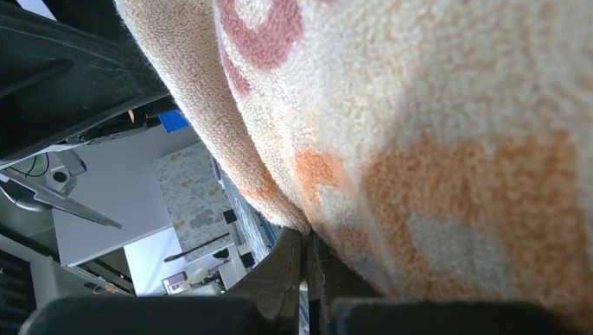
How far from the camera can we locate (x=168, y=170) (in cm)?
226.1

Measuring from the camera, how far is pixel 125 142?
2.387 m

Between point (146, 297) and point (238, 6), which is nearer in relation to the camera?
point (146, 297)

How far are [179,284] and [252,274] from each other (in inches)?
112.53

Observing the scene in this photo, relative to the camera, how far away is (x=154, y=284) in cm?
268.8

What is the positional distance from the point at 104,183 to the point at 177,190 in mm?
475

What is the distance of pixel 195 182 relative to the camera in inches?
87.47

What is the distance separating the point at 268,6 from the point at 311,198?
47mm

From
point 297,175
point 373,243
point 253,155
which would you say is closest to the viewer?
point 373,243

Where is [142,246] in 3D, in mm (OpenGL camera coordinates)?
(-1108, -570, -2700)

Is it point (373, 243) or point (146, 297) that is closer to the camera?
point (146, 297)

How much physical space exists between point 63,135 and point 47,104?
0.51 inches

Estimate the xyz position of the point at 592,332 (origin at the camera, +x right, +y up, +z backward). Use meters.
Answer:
(0.033, -0.018, -0.039)

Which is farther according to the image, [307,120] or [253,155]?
[253,155]

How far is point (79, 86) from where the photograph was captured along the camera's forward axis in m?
0.148

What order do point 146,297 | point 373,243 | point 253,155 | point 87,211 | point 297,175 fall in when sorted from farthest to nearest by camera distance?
1. point 87,211
2. point 253,155
3. point 297,175
4. point 373,243
5. point 146,297

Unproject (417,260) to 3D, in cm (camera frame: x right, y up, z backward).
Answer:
(2.1, -1.6, -6.2)

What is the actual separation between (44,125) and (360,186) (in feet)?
0.477

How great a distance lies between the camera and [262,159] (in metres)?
0.119

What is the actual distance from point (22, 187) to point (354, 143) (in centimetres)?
84.1

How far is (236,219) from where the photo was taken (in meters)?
0.847

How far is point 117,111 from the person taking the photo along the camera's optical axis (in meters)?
0.153

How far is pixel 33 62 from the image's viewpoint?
0.141 meters
